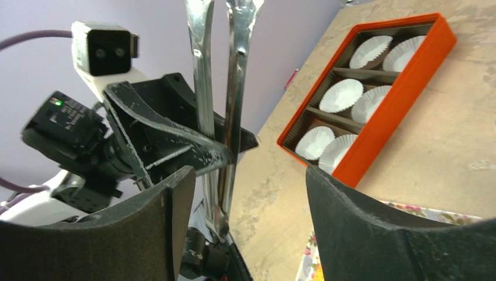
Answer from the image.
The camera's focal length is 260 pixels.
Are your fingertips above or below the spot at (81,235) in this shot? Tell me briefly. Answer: The fingertips appear above the spot at (81,235) in the shot.
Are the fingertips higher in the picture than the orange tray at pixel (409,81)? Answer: No.
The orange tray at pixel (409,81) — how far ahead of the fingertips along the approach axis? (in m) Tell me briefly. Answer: Around 0.245 m forward.
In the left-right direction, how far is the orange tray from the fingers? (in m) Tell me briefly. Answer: Around 0.249 m to the right.
